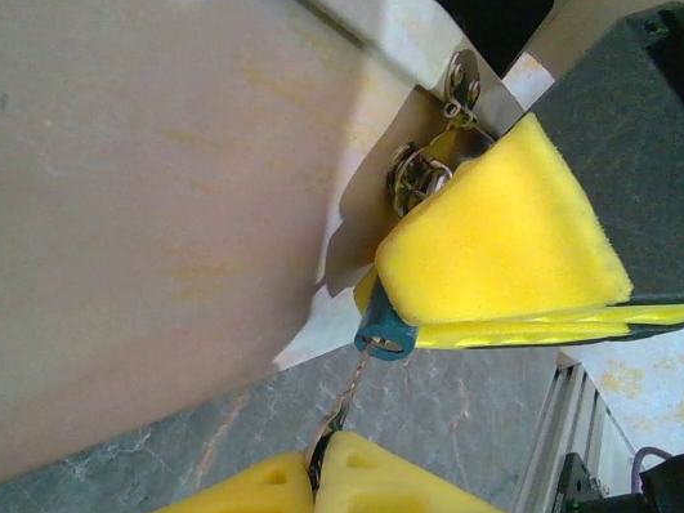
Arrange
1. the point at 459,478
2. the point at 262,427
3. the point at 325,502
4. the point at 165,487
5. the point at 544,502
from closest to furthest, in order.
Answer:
1. the point at 325,502
2. the point at 165,487
3. the point at 262,427
4. the point at 459,478
5. the point at 544,502

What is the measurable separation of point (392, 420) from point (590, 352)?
49.3 centimetres

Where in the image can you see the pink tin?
(98,226)

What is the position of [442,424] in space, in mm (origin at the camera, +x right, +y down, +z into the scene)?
(74, 125, 376)

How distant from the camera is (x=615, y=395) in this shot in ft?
2.33

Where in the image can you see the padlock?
(387, 339)

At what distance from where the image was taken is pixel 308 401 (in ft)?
0.93

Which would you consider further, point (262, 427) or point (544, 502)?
point (544, 502)

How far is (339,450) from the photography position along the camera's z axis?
0.272 ft

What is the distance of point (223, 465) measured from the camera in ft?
0.73

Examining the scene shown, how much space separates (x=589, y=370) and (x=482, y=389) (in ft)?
1.14

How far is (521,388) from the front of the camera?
52.1cm

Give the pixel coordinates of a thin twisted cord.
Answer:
(348, 386)

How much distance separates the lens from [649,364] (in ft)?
2.23

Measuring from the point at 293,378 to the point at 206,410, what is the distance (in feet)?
0.21

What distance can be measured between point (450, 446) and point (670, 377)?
1.509ft

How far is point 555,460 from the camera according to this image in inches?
19.82

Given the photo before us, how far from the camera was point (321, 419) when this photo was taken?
28.3 cm

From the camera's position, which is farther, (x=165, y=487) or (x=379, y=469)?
(x=165, y=487)

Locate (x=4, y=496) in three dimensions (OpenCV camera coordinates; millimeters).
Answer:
(-110, 79, 154)
